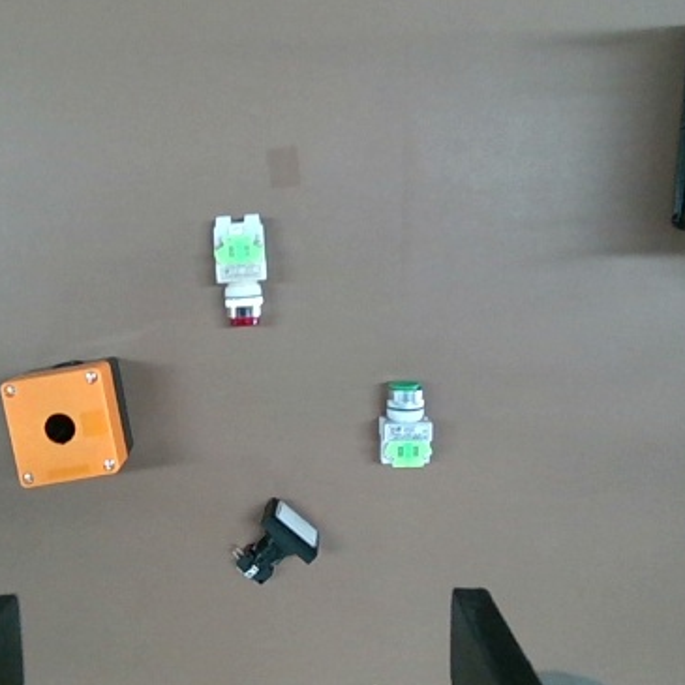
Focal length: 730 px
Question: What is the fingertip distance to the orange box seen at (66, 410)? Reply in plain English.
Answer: The Euclidean distance from the gripper fingertips to the orange box seen at (66, 410) is 37.6 cm.

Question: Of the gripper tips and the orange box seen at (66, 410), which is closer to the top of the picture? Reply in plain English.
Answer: The orange box seen at (66, 410) is closer to the top edge than the gripper tips.

